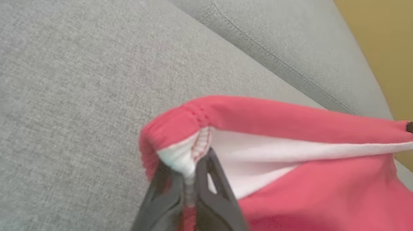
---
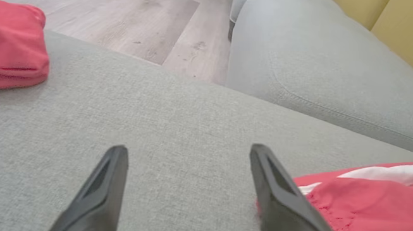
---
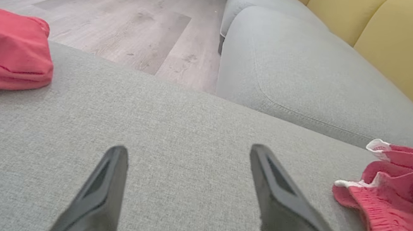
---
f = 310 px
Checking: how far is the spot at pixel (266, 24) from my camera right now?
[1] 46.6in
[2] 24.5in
1
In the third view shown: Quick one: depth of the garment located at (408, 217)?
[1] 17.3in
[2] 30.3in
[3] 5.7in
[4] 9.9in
4
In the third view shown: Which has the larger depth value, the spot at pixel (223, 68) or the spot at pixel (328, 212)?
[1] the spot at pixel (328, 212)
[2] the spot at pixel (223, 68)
2
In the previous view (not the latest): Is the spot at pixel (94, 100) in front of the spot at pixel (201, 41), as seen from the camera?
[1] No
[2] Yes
2
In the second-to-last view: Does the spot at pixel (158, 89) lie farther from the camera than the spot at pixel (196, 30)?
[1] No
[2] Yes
1
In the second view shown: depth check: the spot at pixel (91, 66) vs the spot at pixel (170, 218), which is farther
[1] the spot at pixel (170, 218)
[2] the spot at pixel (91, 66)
2
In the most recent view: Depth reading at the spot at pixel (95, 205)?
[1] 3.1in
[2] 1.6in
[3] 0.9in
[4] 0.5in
1
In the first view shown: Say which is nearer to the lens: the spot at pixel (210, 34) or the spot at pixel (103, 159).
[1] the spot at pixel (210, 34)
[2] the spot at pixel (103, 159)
2
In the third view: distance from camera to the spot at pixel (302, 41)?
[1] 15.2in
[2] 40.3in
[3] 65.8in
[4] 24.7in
2
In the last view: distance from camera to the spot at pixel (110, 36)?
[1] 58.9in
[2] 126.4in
1
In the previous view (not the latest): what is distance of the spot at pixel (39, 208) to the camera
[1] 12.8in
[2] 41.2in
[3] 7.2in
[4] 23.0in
3
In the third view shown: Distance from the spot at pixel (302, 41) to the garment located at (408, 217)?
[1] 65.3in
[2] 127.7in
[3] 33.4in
3
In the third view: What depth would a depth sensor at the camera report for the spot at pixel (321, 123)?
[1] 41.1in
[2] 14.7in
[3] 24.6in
3
